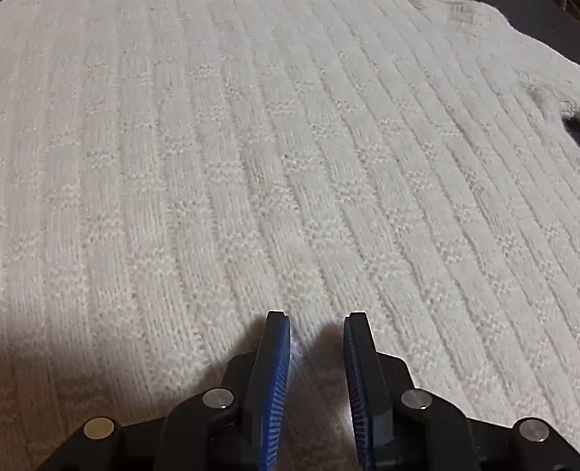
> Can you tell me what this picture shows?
It shows a close view of an off-white knitted item with raised ribs, with a black two-fingered gripper at the bottom edge and a dark area in the top right corner.
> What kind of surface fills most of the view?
Pale ribbed knit fabric
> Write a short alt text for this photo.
Two dark gripper fingers point toward a spread of light-coloured ribbed knitwear.
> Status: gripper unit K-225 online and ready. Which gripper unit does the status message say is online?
The status message says gripper unit K-225 is online.
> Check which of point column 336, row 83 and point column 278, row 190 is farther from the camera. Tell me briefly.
Point column 336, row 83 is further away.
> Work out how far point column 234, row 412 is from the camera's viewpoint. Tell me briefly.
Around 76 mm.
